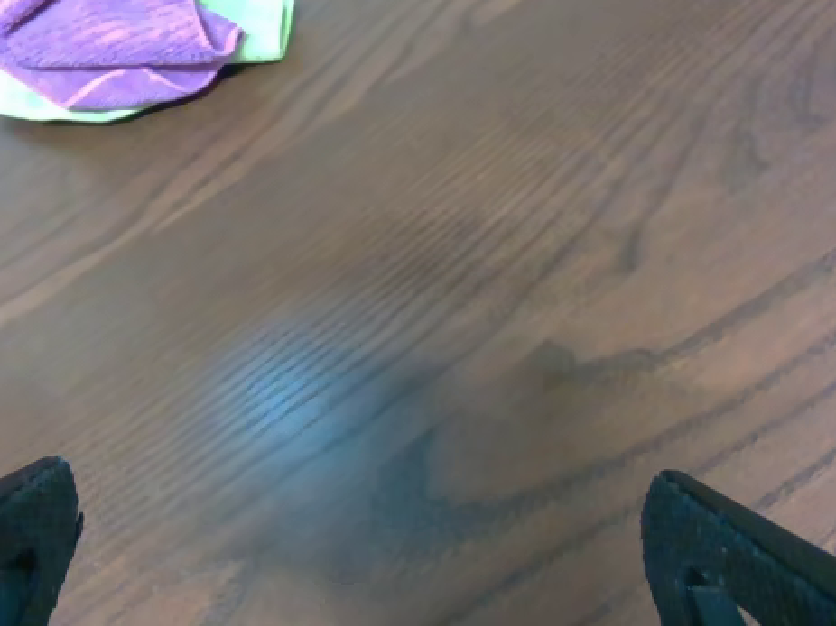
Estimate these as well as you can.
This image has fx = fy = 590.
In this image, the fuzzy purple cloth at <111, 40> sits on the gripper's left.
Along the gripper's pointing direction, the fuzzy purple cloth at <111, 40> lies ahead of the fingertips by 30.4 centimetres.
To line up with the green cloth at <266, 18>, the gripper must shift left.
Projected onto the approach axis, the distance from the fingertips to the green cloth at <266, 18> comes to 34.3 centimetres.
